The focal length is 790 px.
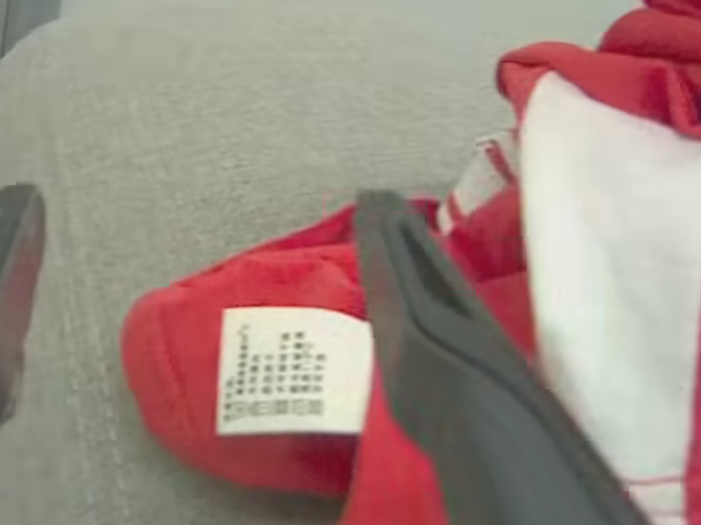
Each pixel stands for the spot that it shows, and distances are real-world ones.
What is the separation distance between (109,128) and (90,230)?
0.162 ft

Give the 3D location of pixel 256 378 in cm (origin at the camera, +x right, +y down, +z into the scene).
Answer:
(-1.9, 2.3, 15.7)

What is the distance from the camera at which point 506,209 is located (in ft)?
0.557

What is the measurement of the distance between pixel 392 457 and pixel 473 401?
0.067 m

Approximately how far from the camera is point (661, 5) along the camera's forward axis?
18.9cm

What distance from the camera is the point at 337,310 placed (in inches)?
6.43

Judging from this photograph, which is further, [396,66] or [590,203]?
[396,66]

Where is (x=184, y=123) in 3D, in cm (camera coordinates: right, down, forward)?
(-5.9, -5.0, 27.6)

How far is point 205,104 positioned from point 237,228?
6.7cm

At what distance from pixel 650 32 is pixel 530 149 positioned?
0.149 ft

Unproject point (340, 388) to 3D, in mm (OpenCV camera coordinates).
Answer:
(-2, 23, 153)

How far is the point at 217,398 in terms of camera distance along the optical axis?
0.537ft

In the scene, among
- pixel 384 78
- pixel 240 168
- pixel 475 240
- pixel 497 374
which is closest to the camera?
pixel 497 374

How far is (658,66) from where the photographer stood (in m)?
0.170

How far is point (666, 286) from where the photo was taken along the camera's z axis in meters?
0.134

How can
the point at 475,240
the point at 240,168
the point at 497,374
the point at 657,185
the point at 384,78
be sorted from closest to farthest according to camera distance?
the point at 497,374 → the point at 657,185 → the point at 475,240 → the point at 240,168 → the point at 384,78

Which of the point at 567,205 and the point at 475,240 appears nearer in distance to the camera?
the point at 567,205

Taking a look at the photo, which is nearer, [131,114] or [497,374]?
[497,374]

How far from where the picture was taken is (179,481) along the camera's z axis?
7.50 inches

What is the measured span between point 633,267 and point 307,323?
5.9 centimetres

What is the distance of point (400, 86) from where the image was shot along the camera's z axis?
32.3cm

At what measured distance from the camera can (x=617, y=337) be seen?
132 mm

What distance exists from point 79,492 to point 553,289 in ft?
0.412
